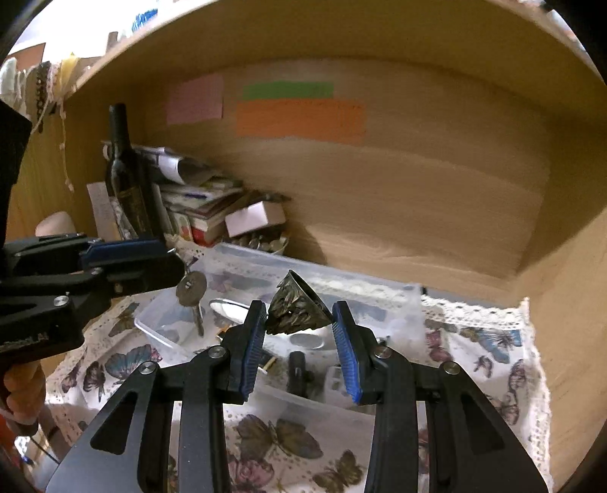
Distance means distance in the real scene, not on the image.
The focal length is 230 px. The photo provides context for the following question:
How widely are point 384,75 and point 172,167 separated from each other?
32.1 centimetres

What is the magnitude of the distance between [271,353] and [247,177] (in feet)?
0.95

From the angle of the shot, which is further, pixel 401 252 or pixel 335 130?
pixel 401 252

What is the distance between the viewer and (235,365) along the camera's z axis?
74mm

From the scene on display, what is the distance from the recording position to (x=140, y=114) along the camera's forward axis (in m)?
0.38

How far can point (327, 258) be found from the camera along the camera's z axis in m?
0.41

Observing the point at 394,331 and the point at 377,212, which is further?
the point at 377,212

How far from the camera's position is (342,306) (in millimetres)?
113

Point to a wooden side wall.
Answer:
[569, 303]

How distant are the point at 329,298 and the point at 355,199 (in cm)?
15.4

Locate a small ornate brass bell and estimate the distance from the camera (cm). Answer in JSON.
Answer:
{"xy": [296, 307], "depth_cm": 11.2}

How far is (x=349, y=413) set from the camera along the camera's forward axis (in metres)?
0.12

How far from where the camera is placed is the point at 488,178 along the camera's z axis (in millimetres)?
243

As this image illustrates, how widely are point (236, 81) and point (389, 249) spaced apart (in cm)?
37.9

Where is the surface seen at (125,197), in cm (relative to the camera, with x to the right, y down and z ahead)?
(-24.2, -7.6, 25.8)

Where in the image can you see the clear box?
[383,300]

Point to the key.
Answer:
(192, 290)

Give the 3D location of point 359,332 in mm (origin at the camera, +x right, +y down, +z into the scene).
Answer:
(26, 34, 92)

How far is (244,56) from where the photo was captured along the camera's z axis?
0.27 meters

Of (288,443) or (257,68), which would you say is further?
(257,68)

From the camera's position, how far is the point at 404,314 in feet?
0.96
